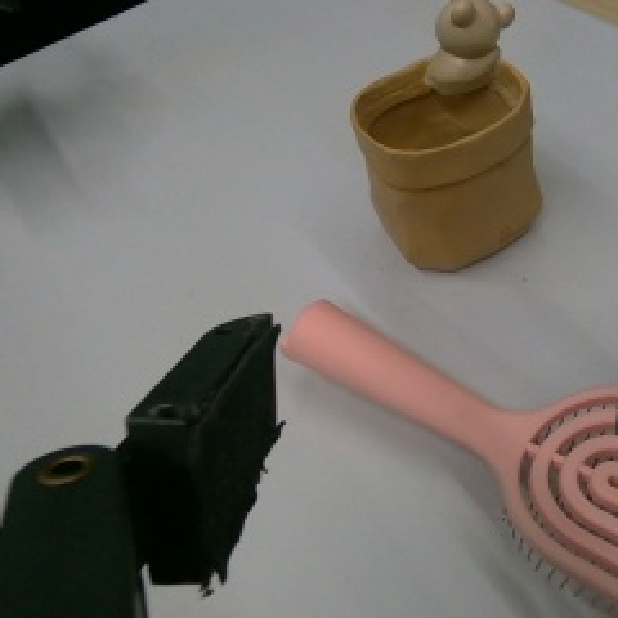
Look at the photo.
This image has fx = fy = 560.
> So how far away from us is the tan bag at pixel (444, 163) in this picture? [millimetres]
About 224 millimetres.
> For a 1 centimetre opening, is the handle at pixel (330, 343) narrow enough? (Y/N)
N.
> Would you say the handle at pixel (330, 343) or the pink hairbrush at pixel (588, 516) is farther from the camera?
The handle.
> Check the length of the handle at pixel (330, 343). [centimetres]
About 8.9 centimetres.
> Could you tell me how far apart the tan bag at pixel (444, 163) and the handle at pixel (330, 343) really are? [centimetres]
About 8.6 centimetres.
